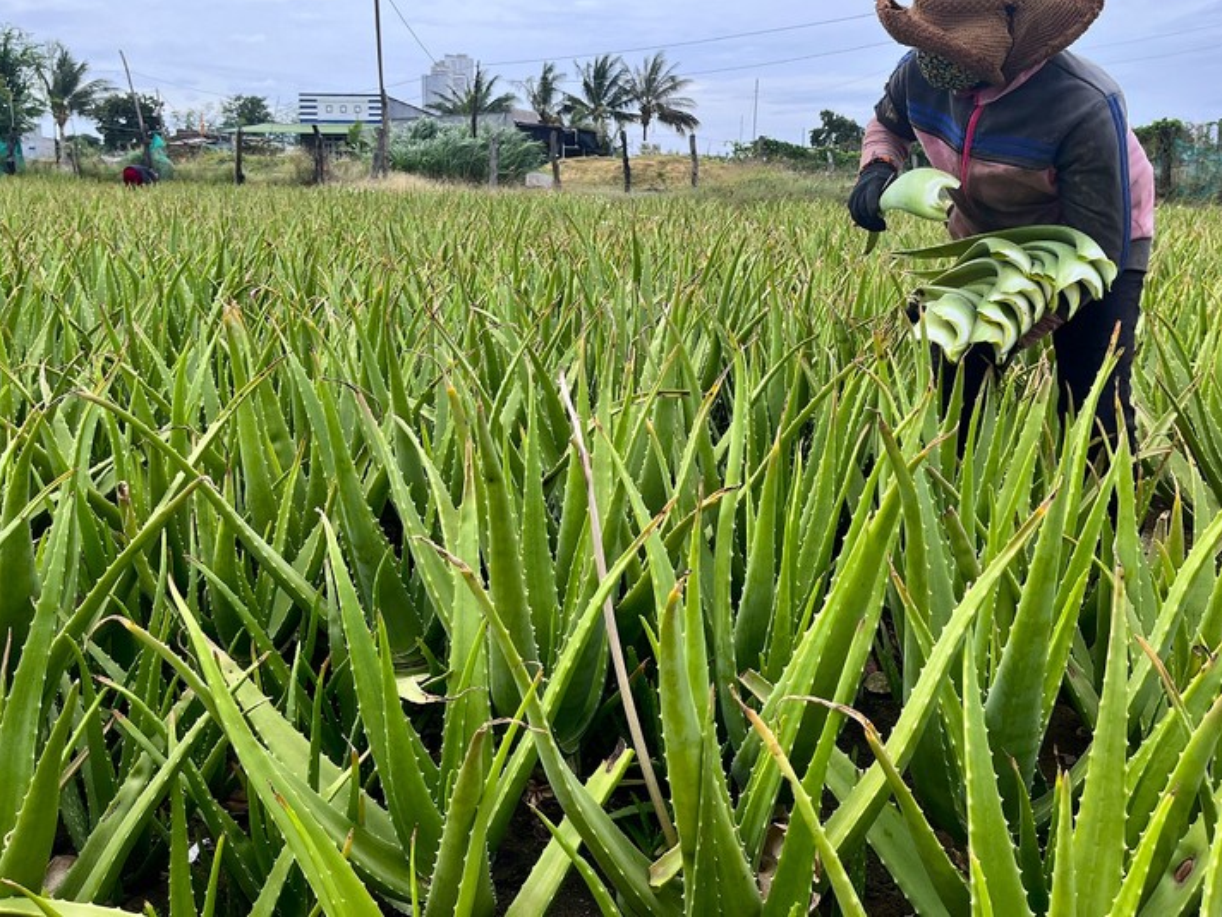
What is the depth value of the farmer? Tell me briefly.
The camera is 2.29 m from the farmer.
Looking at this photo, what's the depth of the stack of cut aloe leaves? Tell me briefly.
The camera is 2.10 m from the stack of cut aloe leaves.
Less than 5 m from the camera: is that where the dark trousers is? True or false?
True
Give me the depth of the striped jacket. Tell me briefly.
Roughly 2.29 m from the viewpoint.
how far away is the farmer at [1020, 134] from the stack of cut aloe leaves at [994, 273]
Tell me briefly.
About 0.34 m.
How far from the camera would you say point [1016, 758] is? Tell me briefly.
It's about 1.30 m away.
